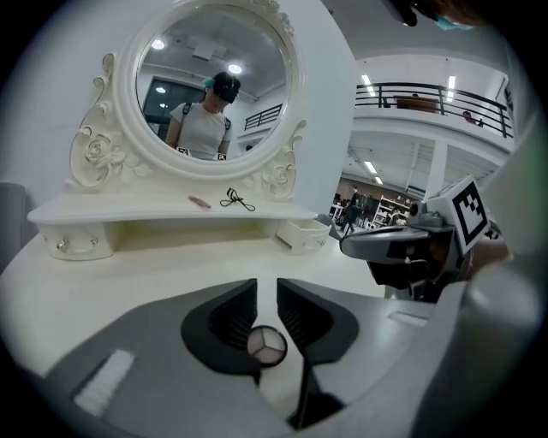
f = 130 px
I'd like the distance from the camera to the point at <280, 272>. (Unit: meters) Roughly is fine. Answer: 0.26m
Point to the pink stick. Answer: <199, 201>
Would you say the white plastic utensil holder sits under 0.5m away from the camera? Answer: This photo doesn't show any white plastic utensil holder.
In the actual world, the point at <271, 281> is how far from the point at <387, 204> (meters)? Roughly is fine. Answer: 5.03m
